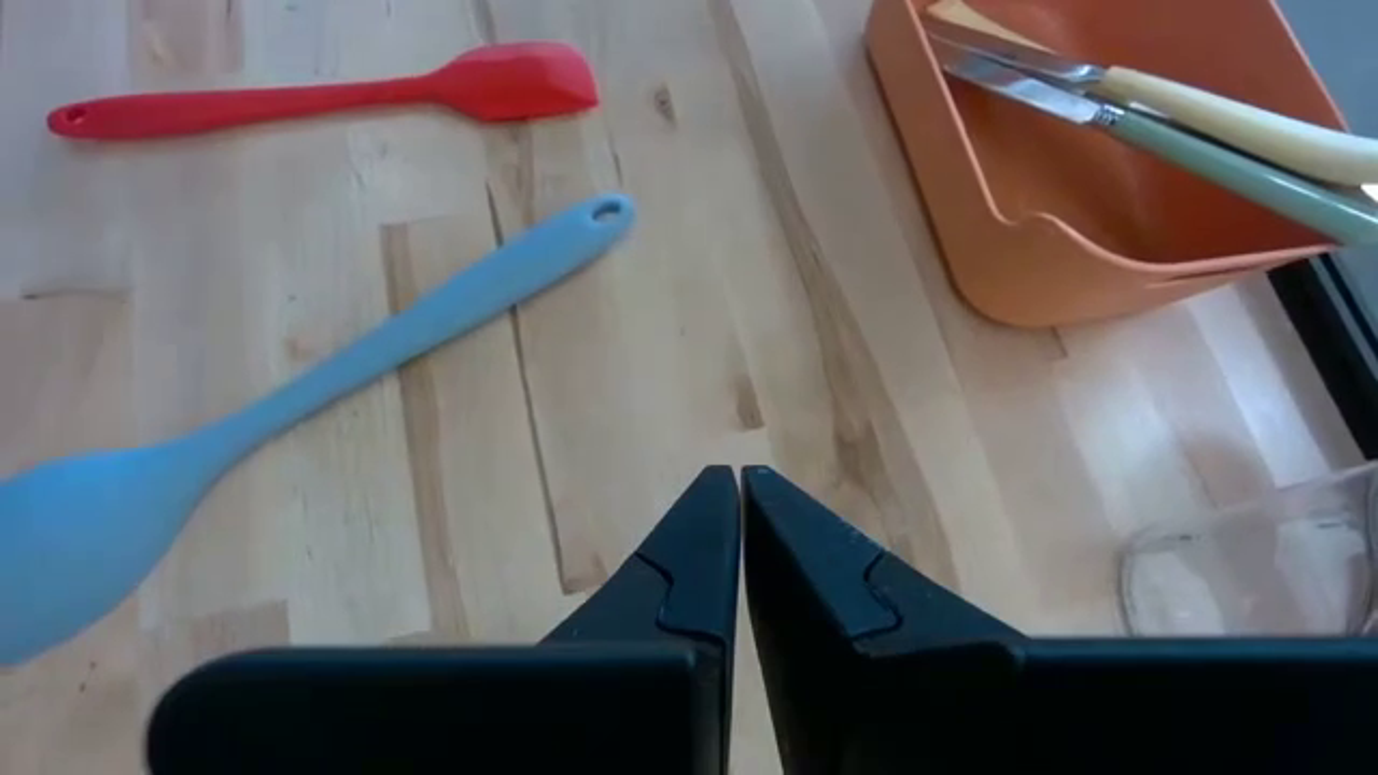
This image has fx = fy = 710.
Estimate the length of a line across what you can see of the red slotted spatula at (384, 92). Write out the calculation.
Real span: about 20.7 cm
Endpoints: (48, 120), (591, 75)
Span in the image = sqrt((591 - 48)^2 + (120 - 75)^2) = 545 px
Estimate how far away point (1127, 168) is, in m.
0.341
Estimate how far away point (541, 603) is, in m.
0.241
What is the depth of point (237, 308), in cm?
25.7
